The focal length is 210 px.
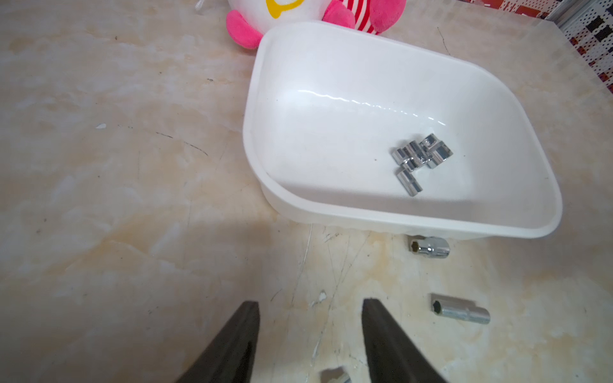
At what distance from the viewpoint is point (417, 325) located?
0.568 ft

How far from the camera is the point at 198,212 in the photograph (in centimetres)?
17.1

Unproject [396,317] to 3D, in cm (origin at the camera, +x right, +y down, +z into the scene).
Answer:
(7.0, 9.6, 17.2)

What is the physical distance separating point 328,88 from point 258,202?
139 millimetres

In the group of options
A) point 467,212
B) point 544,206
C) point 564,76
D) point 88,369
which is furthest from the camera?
point 564,76

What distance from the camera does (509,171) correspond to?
203 mm

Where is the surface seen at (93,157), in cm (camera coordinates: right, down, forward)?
(-17.1, -2.3, 17.0)

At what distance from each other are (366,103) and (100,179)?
10.04 inches

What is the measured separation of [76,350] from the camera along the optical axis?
4.98 inches

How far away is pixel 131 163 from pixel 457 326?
295mm

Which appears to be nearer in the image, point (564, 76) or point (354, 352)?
point (354, 352)

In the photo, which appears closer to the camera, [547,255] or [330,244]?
[330,244]

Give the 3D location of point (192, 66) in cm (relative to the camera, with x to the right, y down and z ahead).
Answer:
(-12.2, -12.0, 22.5)

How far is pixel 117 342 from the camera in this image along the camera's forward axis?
0.432 feet

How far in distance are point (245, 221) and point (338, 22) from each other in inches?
8.74

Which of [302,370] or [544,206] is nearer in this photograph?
[302,370]

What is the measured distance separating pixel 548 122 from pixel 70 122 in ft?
1.914

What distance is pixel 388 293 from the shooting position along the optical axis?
17.8 centimetres

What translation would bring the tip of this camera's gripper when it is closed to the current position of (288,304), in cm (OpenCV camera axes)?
(-1.6, 2.9, 6.4)

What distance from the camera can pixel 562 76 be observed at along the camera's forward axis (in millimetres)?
399

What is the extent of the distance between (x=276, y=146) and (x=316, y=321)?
142 millimetres

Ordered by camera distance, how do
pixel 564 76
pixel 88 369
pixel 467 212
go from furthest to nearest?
1. pixel 564 76
2. pixel 467 212
3. pixel 88 369

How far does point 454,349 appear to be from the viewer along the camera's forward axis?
0.564ft

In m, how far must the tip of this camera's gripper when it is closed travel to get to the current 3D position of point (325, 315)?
0.077

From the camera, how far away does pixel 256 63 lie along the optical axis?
153 mm

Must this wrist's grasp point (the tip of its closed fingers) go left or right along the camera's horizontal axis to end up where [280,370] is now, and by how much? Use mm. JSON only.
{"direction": "left", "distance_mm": 19}

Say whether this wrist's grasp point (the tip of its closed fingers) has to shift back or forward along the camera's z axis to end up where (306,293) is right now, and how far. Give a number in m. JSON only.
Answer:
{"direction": "forward", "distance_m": 0.069}
